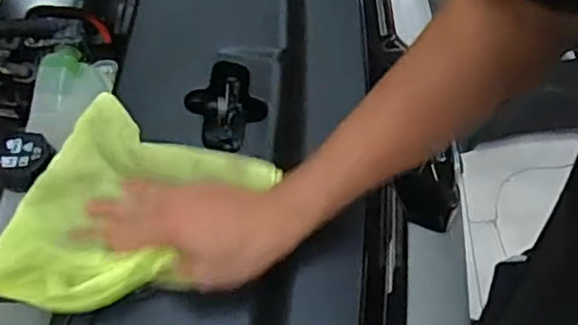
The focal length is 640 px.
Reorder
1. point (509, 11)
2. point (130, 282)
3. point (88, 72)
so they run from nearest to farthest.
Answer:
point (509, 11) → point (130, 282) → point (88, 72)

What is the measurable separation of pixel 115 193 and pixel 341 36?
548 millimetres

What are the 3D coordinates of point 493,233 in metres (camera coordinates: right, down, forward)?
(0.491, 0.171, 1.508)

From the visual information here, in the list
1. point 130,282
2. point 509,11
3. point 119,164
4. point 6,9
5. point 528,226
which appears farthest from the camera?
point 528,226

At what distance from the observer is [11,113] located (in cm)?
78.2

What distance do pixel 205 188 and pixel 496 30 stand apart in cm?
25.0

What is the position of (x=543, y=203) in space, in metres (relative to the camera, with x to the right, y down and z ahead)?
(0.609, 0.098, 1.490)

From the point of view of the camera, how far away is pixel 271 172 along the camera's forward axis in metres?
0.57

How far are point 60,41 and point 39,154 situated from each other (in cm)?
15.4

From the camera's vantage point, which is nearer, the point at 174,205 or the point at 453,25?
the point at 453,25

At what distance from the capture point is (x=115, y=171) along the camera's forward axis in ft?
1.80

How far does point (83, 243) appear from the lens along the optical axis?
1.629 feet

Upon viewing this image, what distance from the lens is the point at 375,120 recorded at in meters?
0.46

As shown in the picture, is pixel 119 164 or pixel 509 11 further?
pixel 119 164

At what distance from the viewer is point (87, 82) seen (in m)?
0.70

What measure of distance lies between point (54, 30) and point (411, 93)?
45.6 cm

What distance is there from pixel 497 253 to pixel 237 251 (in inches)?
45.01

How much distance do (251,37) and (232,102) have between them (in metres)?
0.15

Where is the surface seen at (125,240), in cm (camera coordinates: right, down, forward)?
(-12.0, 5.7, 49.0)

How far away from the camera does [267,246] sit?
0.48 m

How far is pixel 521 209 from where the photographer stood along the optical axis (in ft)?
4.95

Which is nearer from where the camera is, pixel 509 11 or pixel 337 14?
pixel 509 11

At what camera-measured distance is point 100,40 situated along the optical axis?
89.9 cm
